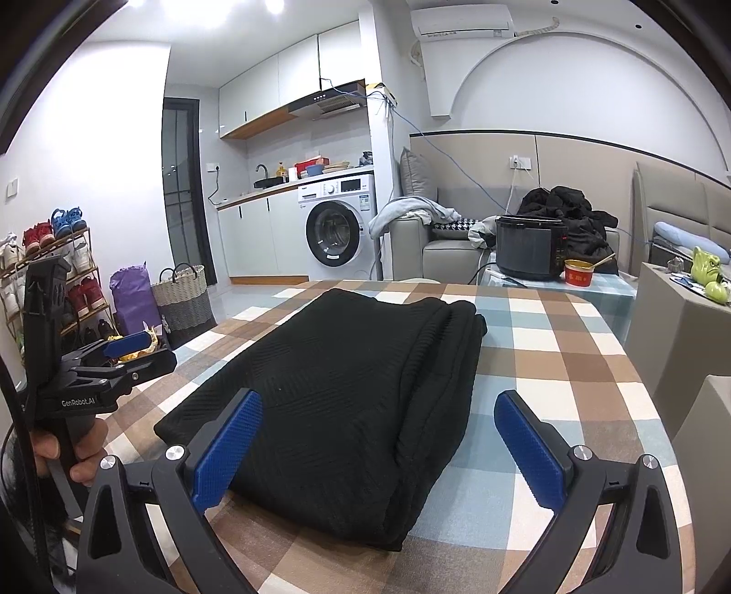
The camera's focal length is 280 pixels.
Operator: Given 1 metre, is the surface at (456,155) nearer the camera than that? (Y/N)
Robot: N
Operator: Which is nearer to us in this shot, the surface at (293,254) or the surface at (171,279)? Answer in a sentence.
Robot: The surface at (171,279) is nearer the lens.
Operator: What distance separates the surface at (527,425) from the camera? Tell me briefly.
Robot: Somewhere near 0.08 metres.
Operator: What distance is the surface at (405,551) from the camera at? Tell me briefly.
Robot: Approximately 0.13 metres.
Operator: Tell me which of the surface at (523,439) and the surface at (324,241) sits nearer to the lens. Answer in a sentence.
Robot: The surface at (523,439) is closest.
